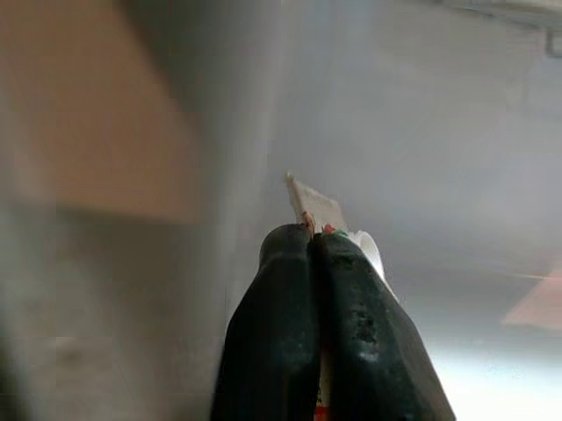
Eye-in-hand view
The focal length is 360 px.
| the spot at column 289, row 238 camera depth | 0.081m |
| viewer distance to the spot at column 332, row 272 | 0.068m |
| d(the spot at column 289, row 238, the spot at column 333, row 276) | 0.017m |
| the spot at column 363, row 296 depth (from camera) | 0.063m |
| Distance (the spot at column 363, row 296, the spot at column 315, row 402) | 0.020m |
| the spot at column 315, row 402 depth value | 0.059m |
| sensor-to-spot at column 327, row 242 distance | 0.080m |
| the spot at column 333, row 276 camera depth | 0.067m |
